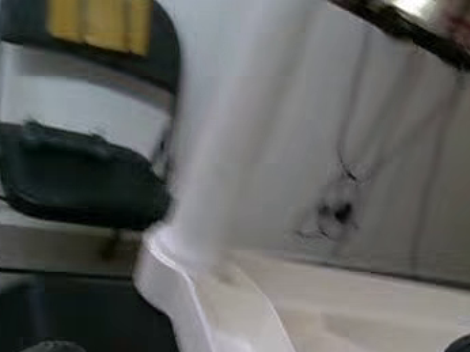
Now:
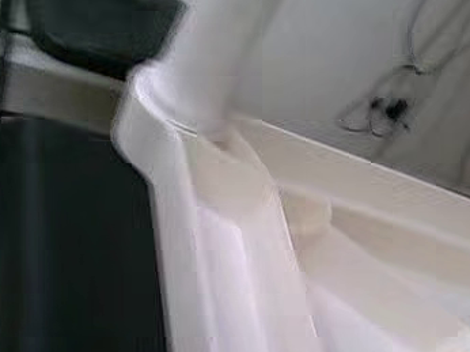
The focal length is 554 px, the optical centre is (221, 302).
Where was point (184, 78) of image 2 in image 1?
[189, 233]
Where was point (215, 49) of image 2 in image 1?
[211, 210]
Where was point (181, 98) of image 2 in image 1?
[189, 249]
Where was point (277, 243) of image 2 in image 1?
out of view
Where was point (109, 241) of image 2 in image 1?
out of view
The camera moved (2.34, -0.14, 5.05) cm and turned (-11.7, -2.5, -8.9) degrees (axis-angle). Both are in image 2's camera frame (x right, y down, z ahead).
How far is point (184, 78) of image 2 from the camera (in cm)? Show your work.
In image 1: (189, 233)
Lens distortion: small
With the camera's turn undone = (189, 233) rotated by (11.7, 2.5, 8.9) degrees = (233, 112)
Parallax in x = 233 - 184 = 49 px
Pixels from centre = 233 - 221 = 12 px
Depth = (focal length × move right - pixels from centre × move ahead) / parallax = (554 × 2.34 - 12 × 5.05) / 49 = (1296.36 - 60.6) / 49 = 1235.76 / 49 = 25.2 cm
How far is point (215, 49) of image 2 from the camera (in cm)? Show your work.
In image 1: (211, 210)
Lens distortion: small
With the camera's turn undone = (211, 210) rotated by (11.7, 2.5, 8.9) degrees = (260, 90)
Parallax in x = 260 - 215 = 45 px
Pixels from centre = 260 - 221 = 39 px
Depth = (focal length × move right - pixels from centre × move ahead) / parallax = (554 × 2.34 - 39 × 5.05) / 45 = (1296.36 - 196.95) / 45 = 1099.41 / 45 = 24.4 cm
